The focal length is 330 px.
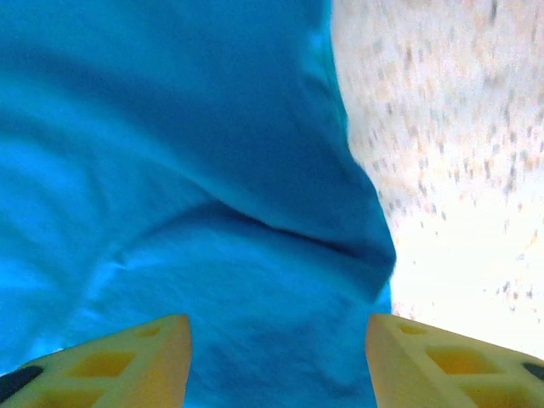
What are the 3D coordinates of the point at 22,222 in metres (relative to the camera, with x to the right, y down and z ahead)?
(-0.132, 0.008, 0.173)

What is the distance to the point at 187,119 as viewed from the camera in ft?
0.480

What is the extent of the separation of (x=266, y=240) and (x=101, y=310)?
100 millimetres

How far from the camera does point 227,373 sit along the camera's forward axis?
17.3 centimetres

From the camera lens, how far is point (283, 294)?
0.159 metres

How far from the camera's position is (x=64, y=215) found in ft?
0.553

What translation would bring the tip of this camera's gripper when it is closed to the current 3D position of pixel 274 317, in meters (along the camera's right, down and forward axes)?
(-0.001, 0.019, 0.069)

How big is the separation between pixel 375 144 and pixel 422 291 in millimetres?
70

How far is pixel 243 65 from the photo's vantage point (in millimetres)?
137

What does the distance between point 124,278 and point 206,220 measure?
2.21 inches

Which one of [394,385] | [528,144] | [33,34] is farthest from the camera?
[33,34]

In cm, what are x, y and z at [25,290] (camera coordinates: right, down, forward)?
(-13.7, 4.6, 18.2)

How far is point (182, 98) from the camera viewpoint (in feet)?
0.473

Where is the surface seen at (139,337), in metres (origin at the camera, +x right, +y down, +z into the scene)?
(-0.031, 0.030, 0.076)

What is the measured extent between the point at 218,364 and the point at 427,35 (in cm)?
17.8

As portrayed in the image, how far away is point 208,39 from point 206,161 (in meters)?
0.051

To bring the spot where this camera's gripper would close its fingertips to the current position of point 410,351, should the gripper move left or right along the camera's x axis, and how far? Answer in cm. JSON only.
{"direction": "right", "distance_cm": 2.7}

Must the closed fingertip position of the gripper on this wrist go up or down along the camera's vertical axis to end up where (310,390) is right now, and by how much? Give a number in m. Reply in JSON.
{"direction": "down", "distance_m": 0.057}

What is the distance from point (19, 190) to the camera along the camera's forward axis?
17.0 centimetres

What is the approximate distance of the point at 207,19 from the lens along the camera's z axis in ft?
0.445

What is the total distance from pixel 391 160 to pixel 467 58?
4.7cm

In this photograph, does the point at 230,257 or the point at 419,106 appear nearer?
the point at 419,106

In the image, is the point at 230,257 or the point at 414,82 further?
the point at 230,257

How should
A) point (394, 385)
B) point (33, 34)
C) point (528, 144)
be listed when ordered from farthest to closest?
1. point (33, 34)
2. point (528, 144)
3. point (394, 385)

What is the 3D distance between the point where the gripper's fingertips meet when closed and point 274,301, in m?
0.068

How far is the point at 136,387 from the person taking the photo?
2.34 inches
